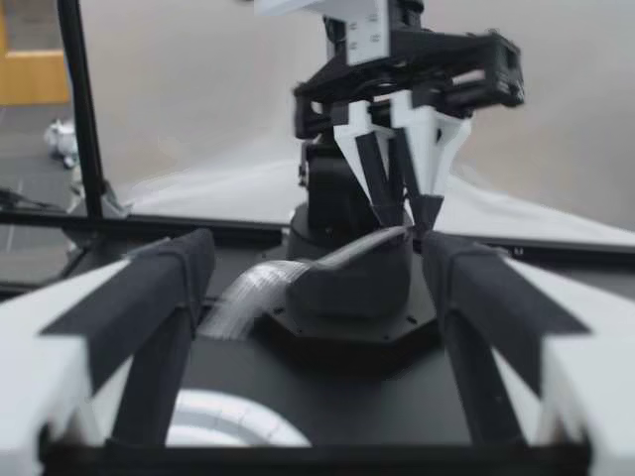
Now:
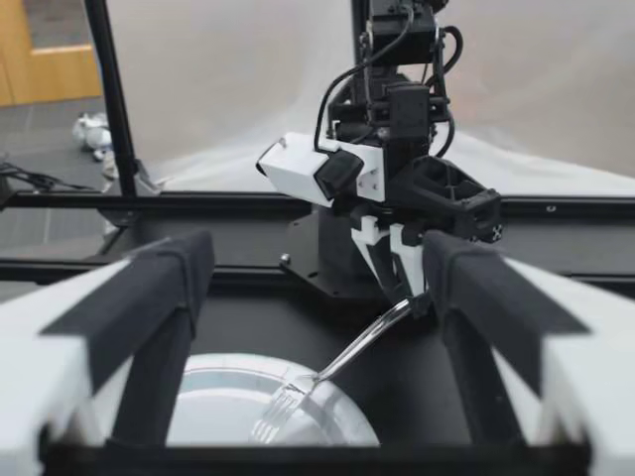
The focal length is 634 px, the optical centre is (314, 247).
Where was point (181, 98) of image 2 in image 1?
[153, 121]
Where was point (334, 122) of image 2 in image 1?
[306, 159]
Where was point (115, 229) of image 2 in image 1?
[79, 250]
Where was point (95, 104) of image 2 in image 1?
[67, 110]
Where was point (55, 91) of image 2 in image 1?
[28, 95]
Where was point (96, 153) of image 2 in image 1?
[67, 160]
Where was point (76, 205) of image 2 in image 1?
[40, 224]
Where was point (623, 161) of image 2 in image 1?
[589, 205]
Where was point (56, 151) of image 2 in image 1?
[25, 156]
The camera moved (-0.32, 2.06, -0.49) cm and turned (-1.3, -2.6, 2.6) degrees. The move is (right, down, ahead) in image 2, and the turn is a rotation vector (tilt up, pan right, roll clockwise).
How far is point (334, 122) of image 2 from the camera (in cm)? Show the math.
Same point in image 1: (306, 159)
Lens distortion: small
Corrected for the turn = (306, 159) rotated by (1.3, 2.6, -2.6) degrees = (330, 144)
Shift in y = 144 − 122 = 22 px
Pixels from centre = 144 − 247 = -103 px
Depth = (focal length × move down − pixels from centre × move ahead) ÷ shift = (634 × 2.06 − (-103) × (-0.49)) ÷ 22 = (1306.04 − 50.47) ÷ 22 = 1255.57 ÷ 22 = 57.1 cm
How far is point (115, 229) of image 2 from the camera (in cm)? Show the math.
Same point in image 1: (79, 250)
Lens distortion: small
Corrected for the turn = (79, 250) rotated by (1.3, 2.6, -2.6) degrees = (111, 246)
Shift in y = 246 − 229 = 17 px
Pixels from centre = 246 − 247 = -1 px
Depth = (focal length × move down − pixels from centre × move ahead) ÷ shift = (634 × 2.06 − (-1) × (-0.49)) ÷ 17 = (1306.04 − 0.49) ÷ 17 = 1305.55 ÷ 17 = 76.8 cm
